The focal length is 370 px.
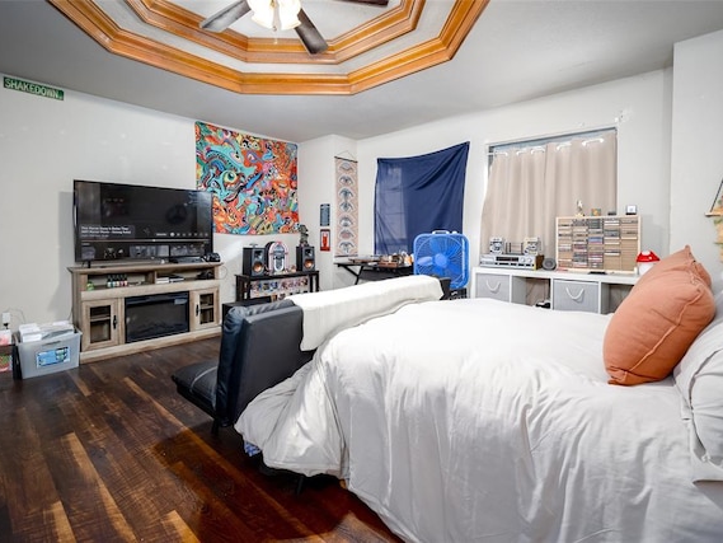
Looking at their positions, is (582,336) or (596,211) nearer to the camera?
(582,336)

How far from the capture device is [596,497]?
2.78 ft

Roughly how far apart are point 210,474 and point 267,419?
0.45m

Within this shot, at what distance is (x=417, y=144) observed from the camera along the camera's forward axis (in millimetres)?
4444

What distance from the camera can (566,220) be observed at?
327 cm

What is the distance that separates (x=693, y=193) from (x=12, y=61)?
5.09 m

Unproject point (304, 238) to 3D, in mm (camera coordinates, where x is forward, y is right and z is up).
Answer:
(4943, -773, 445)

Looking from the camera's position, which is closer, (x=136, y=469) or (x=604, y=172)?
(x=136, y=469)

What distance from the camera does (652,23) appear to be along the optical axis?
2.36 metres

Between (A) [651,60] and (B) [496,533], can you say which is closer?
(B) [496,533]

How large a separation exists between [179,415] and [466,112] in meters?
3.84

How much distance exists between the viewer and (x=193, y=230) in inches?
153

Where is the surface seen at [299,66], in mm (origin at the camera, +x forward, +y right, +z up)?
(3154, -537, 1763)

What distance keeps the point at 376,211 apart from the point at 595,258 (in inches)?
99.6

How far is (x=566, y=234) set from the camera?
326cm

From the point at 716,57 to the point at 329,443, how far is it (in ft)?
11.2

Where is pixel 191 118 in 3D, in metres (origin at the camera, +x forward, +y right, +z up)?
(4.07, -1.90, 1.70)

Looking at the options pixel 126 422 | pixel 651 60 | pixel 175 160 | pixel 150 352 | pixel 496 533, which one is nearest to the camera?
pixel 496 533

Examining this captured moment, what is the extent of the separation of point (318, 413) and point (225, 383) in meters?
0.42

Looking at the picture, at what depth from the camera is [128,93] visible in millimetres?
3360

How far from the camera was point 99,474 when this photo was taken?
1.61 meters

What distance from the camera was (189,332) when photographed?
3.77 meters

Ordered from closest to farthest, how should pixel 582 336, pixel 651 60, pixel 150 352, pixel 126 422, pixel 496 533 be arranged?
pixel 496 533 < pixel 582 336 < pixel 126 422 < pixel 651 60 < pixel 150 352
